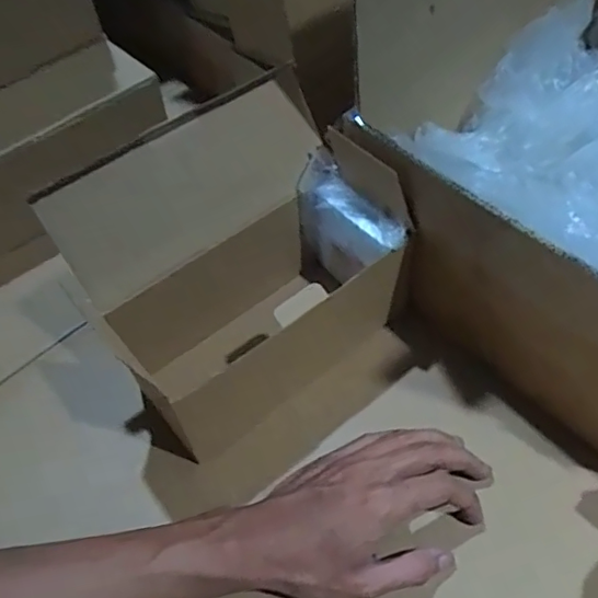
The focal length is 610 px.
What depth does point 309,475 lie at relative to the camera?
412 mm

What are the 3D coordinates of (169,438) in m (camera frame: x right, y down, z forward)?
(-0.097, 0.104, 0.456)

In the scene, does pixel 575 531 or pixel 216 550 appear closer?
pixel 216 550

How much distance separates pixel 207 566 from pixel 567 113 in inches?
16.91

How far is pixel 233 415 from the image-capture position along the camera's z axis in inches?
18.23

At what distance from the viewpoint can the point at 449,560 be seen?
1.286 ft

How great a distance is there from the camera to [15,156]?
0.52m

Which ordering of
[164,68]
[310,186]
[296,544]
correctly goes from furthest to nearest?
[164,68] → [310,186] → [296,544]

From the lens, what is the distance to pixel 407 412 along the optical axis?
18.26 inches

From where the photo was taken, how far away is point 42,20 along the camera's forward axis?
21.63 inches

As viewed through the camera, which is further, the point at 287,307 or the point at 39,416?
the point at 39,416

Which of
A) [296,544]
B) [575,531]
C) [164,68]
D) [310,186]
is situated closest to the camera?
[296,544]

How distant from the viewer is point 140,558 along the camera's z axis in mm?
366

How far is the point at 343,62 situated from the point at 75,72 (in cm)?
25.6

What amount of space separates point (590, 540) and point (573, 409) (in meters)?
0.09

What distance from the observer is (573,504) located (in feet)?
1.37

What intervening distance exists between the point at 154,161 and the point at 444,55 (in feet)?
0.90

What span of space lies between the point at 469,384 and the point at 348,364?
0.10m

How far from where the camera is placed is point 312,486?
0.39 metres

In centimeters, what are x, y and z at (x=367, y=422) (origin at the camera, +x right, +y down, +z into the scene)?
(5.2, 9.3, 46.4)

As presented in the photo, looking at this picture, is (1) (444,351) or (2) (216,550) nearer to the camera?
(2) (216,550)

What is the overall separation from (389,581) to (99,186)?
0.31 meters

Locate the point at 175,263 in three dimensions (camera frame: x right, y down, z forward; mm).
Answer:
(-89, -26, 442)
